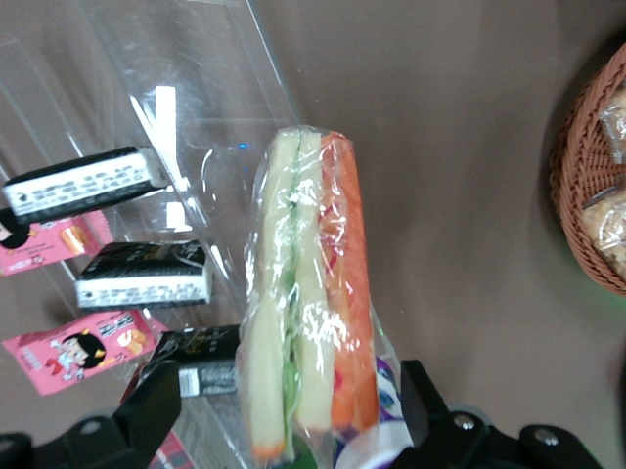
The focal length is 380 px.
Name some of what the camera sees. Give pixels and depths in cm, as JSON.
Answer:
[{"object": "sandwich", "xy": [308, 293], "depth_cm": 15.0}]

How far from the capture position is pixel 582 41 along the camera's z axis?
1.186 feet

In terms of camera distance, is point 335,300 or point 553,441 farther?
point 335,300

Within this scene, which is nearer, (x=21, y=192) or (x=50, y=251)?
(x=21, y=192)

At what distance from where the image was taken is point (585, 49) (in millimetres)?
364

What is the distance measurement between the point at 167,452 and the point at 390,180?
0.994ft

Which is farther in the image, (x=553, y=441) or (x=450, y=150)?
(x=450, y=150)

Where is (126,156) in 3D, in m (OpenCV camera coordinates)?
(-0.103, -0.042, 0.202)

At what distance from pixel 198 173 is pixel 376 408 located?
270mm

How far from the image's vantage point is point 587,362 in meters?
0.469

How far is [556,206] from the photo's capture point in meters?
0.403

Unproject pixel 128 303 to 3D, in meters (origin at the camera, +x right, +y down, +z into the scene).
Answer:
(-0.112, 0.041, 0.222)

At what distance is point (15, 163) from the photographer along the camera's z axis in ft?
1.059

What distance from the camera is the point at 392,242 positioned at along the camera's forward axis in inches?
15.34

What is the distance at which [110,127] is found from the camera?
1.066 ft

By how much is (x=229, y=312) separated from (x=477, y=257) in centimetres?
27.0

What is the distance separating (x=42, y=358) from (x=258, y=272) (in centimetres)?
25.7

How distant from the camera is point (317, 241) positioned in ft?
0.535
